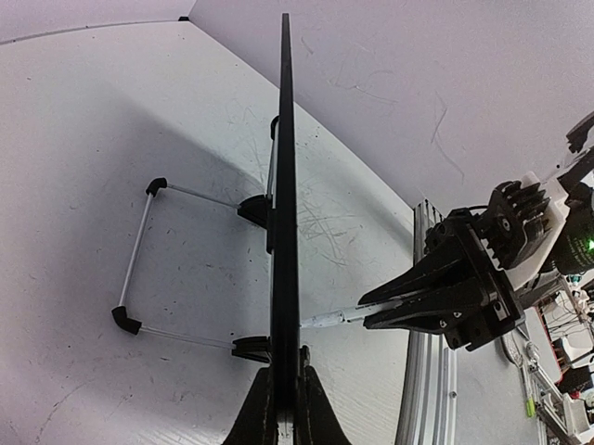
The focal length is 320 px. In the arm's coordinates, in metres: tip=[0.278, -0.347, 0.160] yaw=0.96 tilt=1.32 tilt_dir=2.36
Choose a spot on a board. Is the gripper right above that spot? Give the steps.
Board: pixel (285, 185)
Where the gripper would land: (167, 421)
Gap right in the image ≈ -0.028 m (measured parallel to the ground, though from here the point appears right of the landing spot)
Gap up in the image ≈ 0.038 m
Image right, in the arm's axes = (cos(yaw), sin(yaw)) = (cos(0.96), sin(0.96)) = (0.574, 0.819)
Image up, in the arm's axes = (-sin(yaw), cos(yaw)) = (-0.819, 0.574)
Move = gap right × image right + gap up × image up = -0.028 × (0.574, 0.819) + 0.038 × (-0.819, 0.574) = (-0.047, -0.001) m
New position = tip + move = (0.278, -0.347) + (-0.047, -0.001) = (0.231, -0.348) m
Distance to move = √((-0.047)² + (-0.001)²) = 0.047 m
Lined up (within 0.02 m)? 0.047 ≥ 0.02, so no
